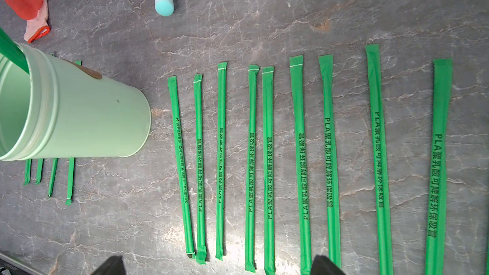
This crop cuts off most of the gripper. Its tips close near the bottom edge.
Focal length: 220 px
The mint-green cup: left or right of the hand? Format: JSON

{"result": "left"}

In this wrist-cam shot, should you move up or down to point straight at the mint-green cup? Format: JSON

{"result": "up"}

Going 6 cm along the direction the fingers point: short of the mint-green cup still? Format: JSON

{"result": true}

